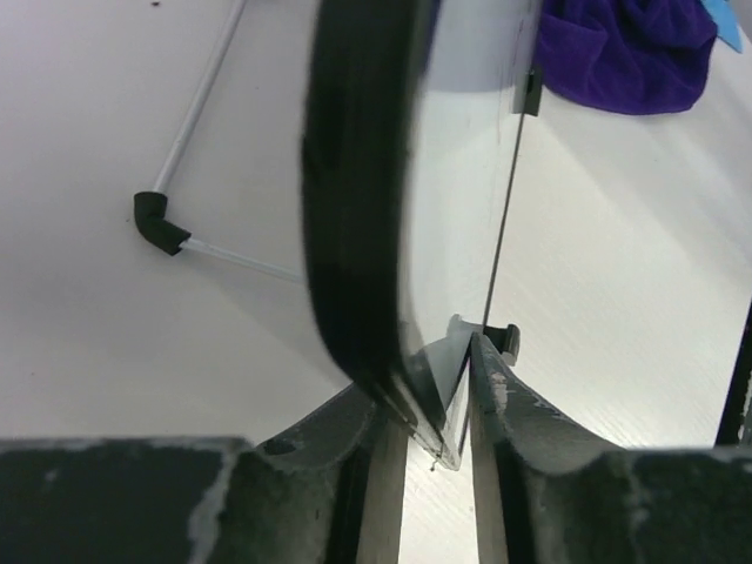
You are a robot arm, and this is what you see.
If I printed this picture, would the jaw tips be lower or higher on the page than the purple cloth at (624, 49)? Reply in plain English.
In the picture, the jaw tips appear lower than the purple cloth at (624, 49).
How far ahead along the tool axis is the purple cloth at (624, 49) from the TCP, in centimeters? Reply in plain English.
The purple cloth is 29.2 cm ahead.
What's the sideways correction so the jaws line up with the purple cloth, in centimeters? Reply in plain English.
About 13.9 cm to the right, I think.
